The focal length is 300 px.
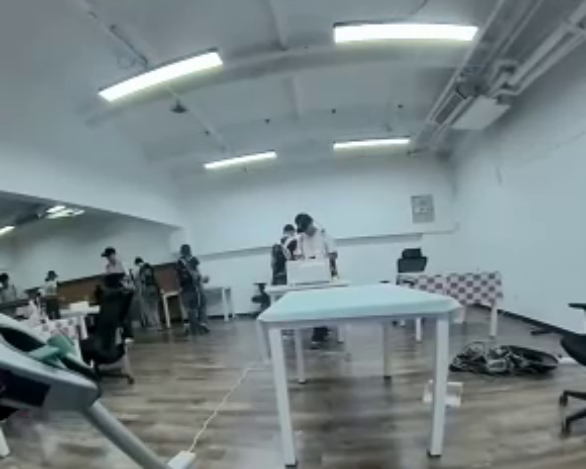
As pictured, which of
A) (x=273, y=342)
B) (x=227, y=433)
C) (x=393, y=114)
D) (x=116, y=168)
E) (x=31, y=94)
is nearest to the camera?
(x=273, y=342)

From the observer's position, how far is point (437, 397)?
114.2 cm

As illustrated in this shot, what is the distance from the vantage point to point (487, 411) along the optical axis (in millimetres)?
1462

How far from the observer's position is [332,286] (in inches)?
117.13

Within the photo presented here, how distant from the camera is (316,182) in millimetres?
6425

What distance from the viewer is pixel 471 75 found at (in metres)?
3.604

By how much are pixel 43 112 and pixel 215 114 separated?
246.0cm

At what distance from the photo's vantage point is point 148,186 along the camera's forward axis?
5.406 metres

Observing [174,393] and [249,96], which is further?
[249,96]

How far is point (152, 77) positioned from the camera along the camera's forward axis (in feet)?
8.922

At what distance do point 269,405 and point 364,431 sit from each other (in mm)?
735

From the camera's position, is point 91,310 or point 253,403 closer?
point 253,403

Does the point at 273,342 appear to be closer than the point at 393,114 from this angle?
Yes

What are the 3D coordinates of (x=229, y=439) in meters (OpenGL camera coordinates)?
(-0.360, -1.129, -1.414)

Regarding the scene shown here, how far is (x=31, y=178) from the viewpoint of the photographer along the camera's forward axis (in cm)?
290.8

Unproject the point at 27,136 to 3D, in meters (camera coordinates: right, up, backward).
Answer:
(-2.955, 1.334, -2.910)

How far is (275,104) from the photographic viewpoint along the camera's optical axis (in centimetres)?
486.6

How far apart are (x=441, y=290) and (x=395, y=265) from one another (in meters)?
2.961

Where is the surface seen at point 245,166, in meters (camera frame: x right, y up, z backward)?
(-0.971, 1.428, -6.527)

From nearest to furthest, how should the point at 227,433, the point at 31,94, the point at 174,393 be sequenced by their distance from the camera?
the point at 227,433, the point at 174,393, the point at 31,94

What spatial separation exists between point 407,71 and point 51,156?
15.342ft

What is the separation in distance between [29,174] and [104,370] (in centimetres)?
238.2

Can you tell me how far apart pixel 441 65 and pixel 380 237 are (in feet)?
11.193
